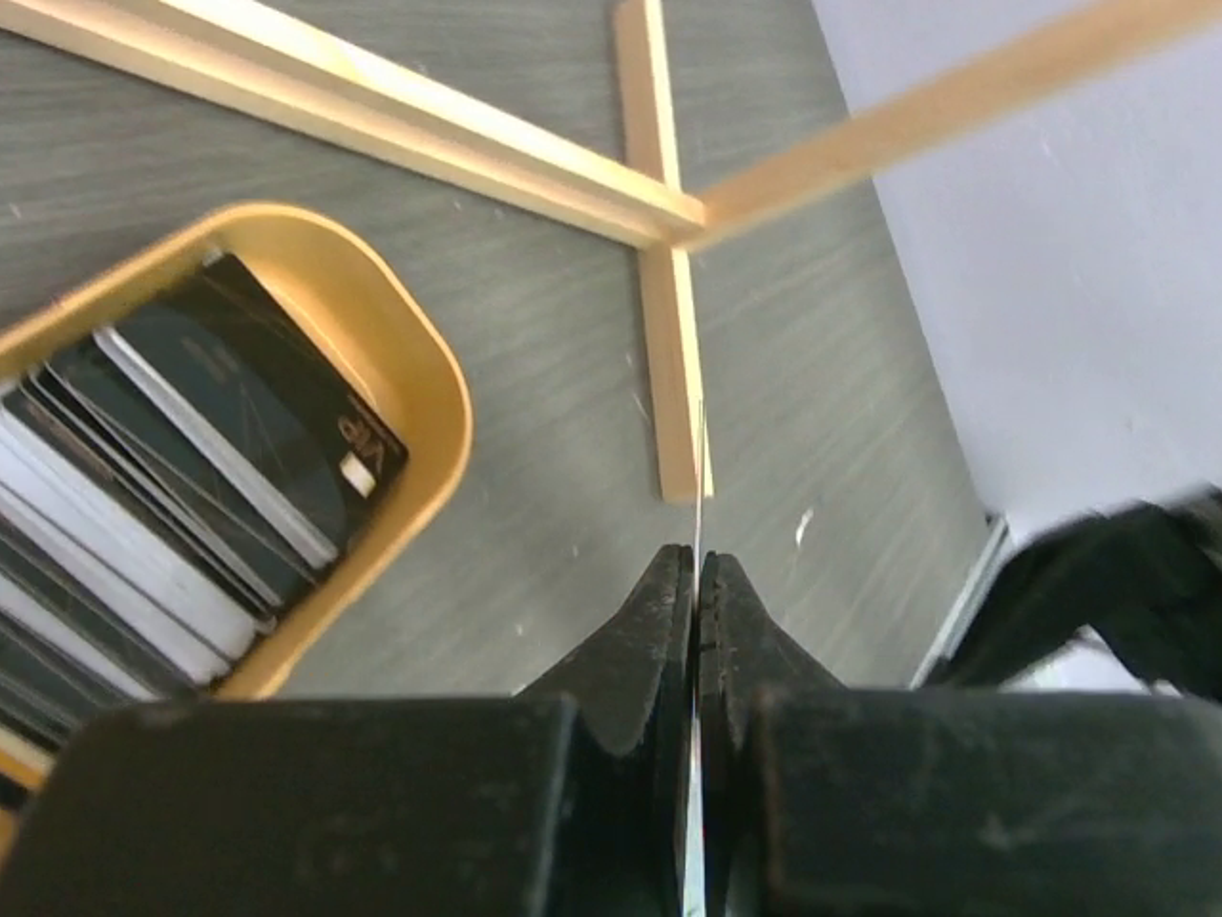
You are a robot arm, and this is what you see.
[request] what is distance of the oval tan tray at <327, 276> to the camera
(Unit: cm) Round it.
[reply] It's 26 cm away.
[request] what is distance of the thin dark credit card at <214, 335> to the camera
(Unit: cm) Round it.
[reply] It's 23 cm away.
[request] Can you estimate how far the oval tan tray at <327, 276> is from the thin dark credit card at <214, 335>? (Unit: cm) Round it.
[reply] 4 cm
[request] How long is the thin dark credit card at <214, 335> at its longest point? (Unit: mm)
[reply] Around 83 mm long.
